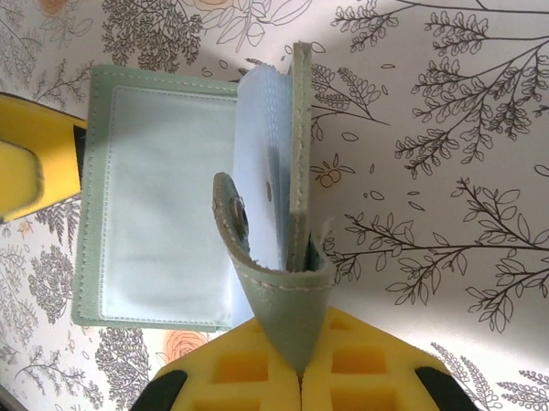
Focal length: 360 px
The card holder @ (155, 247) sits 80 mm from the gripper's fingertips.
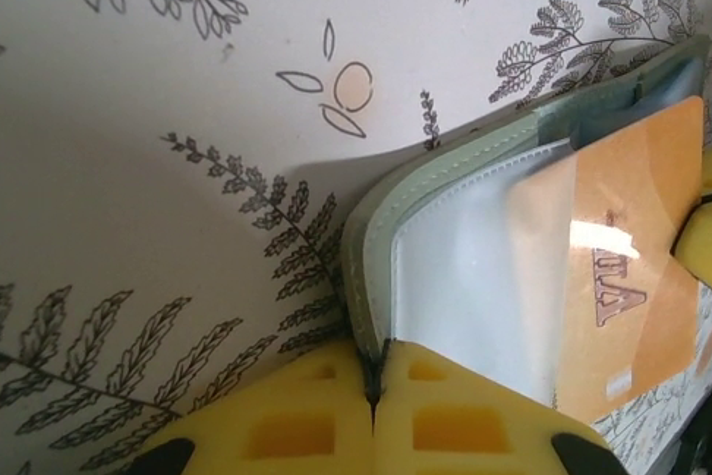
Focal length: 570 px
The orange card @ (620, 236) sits 72 mm from the gripper's fingertips.
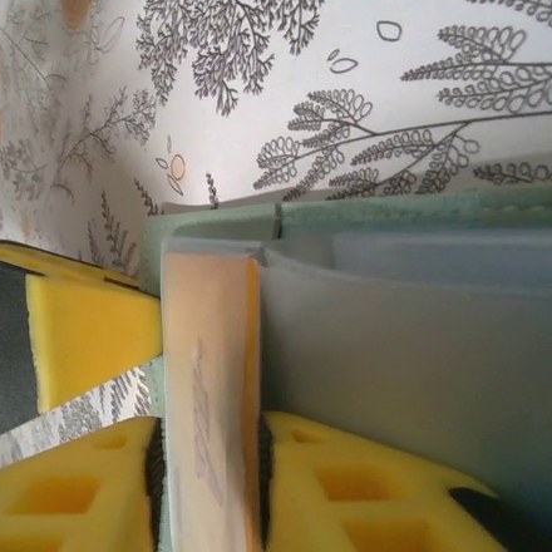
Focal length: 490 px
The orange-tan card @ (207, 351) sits 20 mm from the gripper's fingertips.
